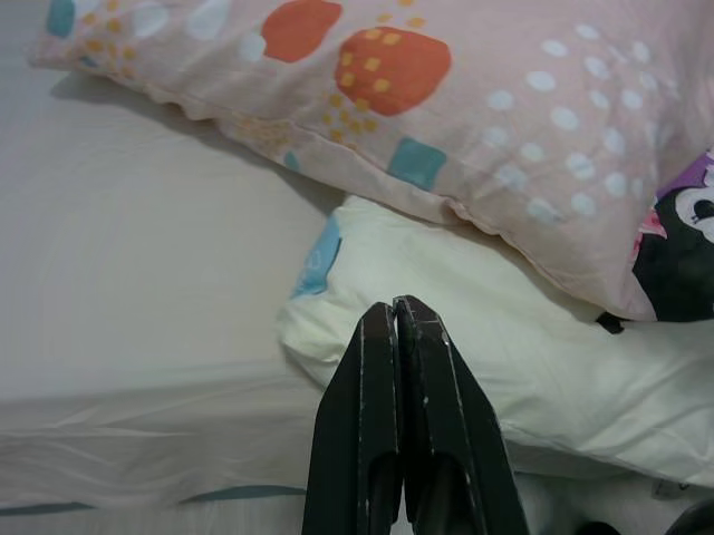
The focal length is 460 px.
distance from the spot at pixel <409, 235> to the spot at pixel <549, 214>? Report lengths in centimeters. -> Roughly 8.6 cm.
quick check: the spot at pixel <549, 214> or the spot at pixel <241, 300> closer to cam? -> The spot at pixel <549, 214>.
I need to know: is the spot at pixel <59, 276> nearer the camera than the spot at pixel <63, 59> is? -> Yes.
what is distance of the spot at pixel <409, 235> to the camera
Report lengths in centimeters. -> Roughly 30.0 cm.
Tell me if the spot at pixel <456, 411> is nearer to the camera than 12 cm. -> Yes.
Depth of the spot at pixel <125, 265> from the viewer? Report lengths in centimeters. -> Roughly 40.0 cm.
